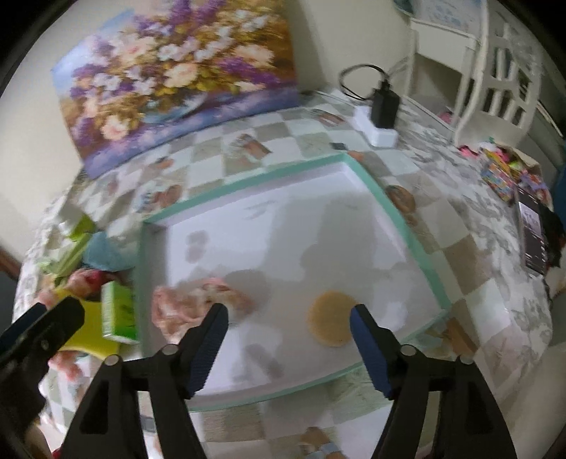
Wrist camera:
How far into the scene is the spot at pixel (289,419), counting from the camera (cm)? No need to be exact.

~15 centimeters

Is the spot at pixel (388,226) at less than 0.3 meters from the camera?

yes

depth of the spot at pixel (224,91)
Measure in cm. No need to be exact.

~36 centimeters

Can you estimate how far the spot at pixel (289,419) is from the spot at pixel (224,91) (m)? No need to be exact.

~0.55 meters

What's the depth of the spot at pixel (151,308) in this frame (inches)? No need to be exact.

~8 inches

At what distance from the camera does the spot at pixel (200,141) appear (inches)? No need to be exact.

~15 inches

